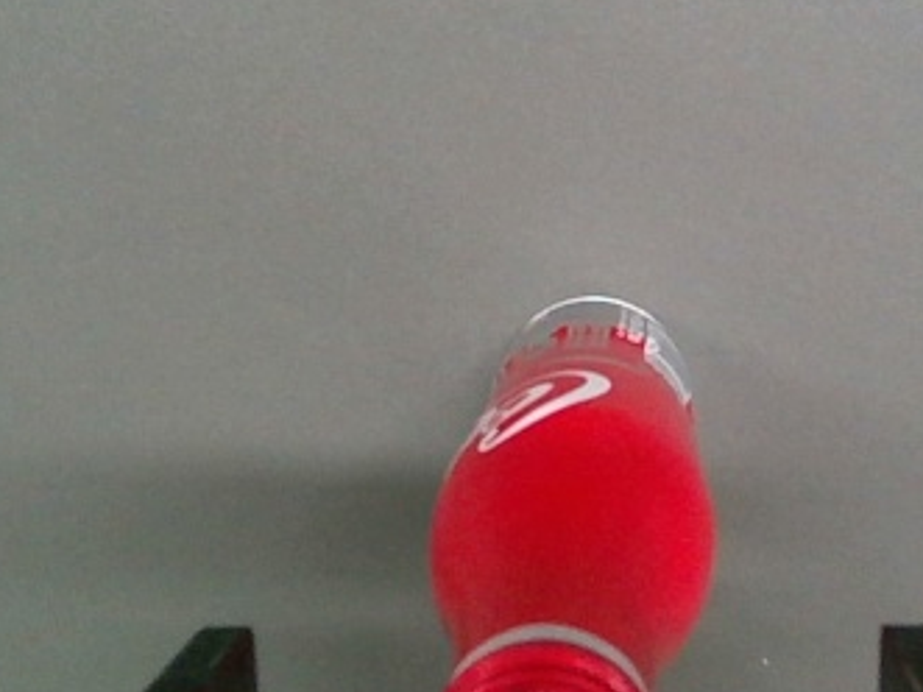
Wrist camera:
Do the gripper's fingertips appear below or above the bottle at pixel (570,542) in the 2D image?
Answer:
below
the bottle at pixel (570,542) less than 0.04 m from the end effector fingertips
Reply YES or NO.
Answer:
YES
